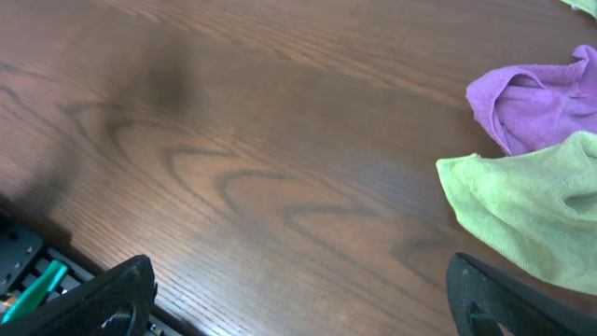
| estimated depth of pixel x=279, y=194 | 0.380 metres |
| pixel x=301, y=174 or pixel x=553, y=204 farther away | pixel x=301, y=174 |
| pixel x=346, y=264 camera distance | 0.335 metres |
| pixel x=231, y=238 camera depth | 0.364 metres |
